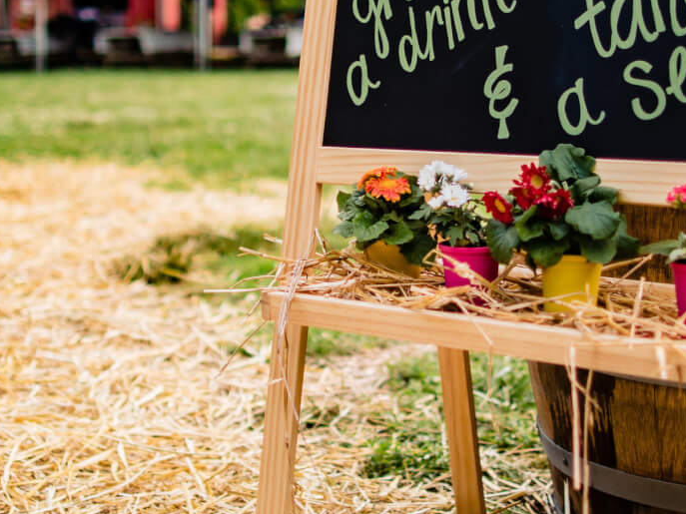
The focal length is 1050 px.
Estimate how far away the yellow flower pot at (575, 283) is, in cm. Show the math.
Endpoints: (541, 280), (600, 280)
Real size ≈ 8.4 cm
Size in the image = 600 - 541 = 59 px
Depth = focal length · real size / size in the image = 1050 · 8.4 / 59 = 149.5 cm
